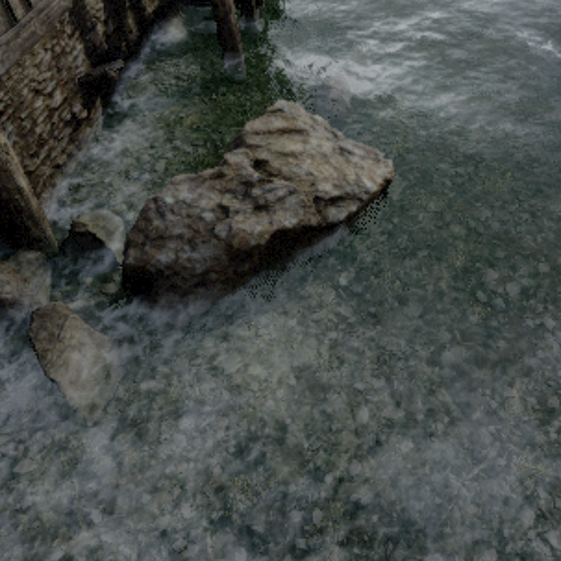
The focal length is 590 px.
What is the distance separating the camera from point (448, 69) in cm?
1212

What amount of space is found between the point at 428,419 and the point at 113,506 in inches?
144

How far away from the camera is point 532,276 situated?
8416mm

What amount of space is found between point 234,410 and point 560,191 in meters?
6.31

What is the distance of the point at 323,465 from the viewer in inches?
279

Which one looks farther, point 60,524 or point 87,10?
point 87,10

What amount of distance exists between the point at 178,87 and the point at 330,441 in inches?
320

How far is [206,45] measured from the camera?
13224 mm

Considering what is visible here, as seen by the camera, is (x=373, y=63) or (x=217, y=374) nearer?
(x=217, y=374)

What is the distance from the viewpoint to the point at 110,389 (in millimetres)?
7906

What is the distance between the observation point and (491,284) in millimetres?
8371

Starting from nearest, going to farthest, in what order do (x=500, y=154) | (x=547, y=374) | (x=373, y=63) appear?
(x=547, y=374), (x=500, y=154), (x=373, y=63)

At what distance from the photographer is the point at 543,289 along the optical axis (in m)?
8.20

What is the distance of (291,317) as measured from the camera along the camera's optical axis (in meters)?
8.37

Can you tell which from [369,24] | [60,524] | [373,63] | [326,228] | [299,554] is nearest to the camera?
[299,554]

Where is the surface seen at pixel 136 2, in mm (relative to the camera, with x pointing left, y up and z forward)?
(3030, 5908, 12196)

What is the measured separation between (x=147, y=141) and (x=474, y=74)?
22.7 ft

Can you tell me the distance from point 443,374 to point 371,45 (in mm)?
8554

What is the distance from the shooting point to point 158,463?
730cm

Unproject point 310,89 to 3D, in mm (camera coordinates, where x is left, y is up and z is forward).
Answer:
(-622, 3914, 11646)

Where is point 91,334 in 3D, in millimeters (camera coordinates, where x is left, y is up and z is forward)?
(2329, -609, 7915)

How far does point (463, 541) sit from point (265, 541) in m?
2.06

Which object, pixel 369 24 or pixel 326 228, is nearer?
pixel 326 228
